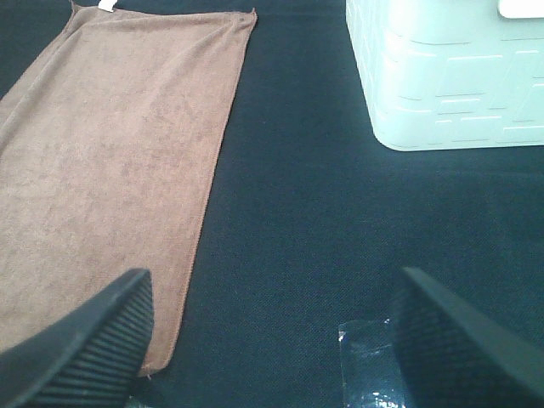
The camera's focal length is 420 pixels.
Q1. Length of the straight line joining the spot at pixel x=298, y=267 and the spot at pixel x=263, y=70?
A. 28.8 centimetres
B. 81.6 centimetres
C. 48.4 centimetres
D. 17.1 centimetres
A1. A

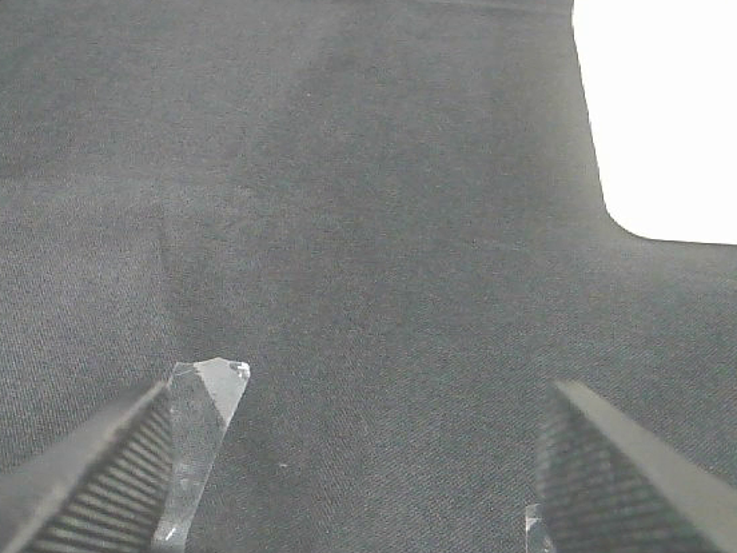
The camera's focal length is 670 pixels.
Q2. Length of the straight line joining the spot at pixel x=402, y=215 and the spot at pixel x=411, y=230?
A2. 1.5 centimetres.

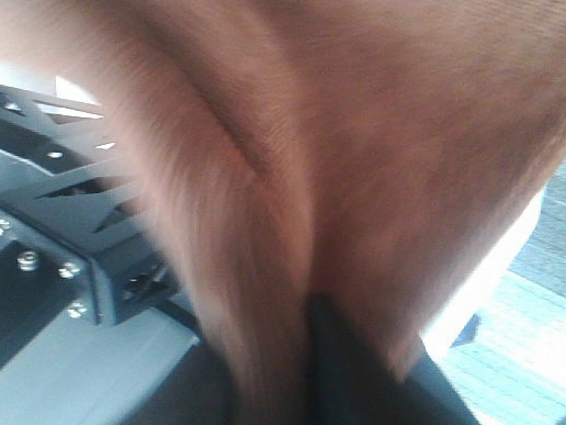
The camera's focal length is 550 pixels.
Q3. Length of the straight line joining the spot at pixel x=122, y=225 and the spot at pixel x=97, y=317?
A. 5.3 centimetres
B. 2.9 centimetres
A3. A

